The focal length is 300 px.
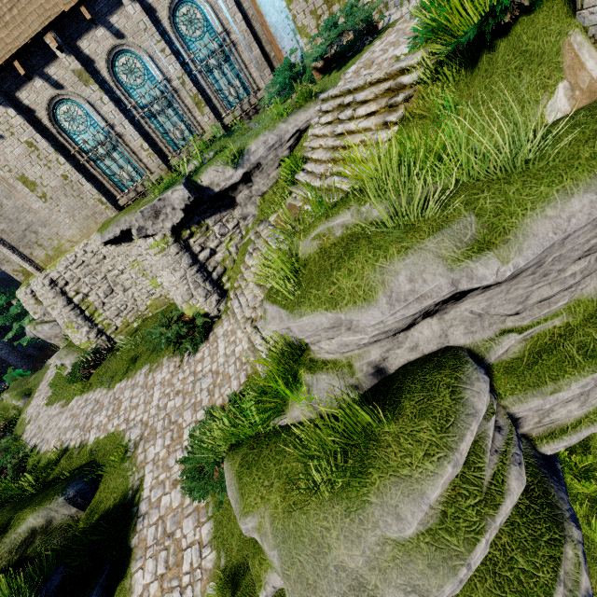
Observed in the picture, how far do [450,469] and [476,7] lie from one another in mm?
5621

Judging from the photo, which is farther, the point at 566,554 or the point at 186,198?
the point at 186,198

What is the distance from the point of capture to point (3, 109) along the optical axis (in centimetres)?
1098

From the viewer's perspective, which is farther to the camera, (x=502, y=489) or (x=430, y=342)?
(x=430, y=342)

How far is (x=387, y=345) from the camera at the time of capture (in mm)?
3803

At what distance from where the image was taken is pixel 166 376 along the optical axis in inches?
404

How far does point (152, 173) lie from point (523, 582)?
16114 millimetres

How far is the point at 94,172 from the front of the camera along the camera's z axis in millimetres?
12867

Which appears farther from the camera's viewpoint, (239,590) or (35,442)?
(35,442)

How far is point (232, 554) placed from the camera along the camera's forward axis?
5426 mm

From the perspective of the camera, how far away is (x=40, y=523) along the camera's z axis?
297 inches

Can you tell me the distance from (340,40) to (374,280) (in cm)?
969

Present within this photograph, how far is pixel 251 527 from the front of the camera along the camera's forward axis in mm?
3582

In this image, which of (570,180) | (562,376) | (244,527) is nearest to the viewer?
(570,180)

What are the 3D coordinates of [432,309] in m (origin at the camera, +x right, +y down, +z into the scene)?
(1.49, 0.12, 3.32)

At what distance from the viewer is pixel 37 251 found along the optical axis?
1384 centimetres

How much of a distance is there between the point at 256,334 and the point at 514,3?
751 centimetres

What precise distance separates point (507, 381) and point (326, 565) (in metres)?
2.76

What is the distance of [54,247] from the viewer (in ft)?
45.8

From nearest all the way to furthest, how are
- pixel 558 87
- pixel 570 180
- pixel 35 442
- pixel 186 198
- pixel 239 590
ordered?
pixel 570 180
pixel 558 87
pixel 239 590
pixel 186 198
pixel 35 442

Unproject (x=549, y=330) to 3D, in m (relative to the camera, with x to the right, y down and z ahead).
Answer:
(3.07, 0.39, 3.64)

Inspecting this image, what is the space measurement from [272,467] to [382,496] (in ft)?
4.78

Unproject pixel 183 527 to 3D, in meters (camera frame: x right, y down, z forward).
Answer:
(-2.42, 4.82, 6.28)
